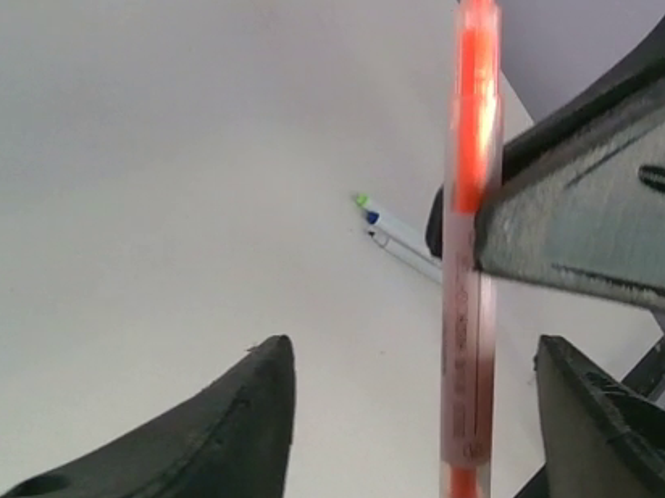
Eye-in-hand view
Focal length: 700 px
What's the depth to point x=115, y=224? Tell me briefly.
Somewhere near 0.420 m.
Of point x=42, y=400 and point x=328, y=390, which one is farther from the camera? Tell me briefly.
Point x=328, y=390 is further.
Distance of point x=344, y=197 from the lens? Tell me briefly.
0.539 m or so.
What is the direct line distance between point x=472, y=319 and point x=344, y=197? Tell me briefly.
Approximately 0.423 m.
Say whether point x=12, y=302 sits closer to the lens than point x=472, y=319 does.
No
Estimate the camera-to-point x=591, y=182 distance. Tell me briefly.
The camera is 0.120 m from point x=591, y=182.
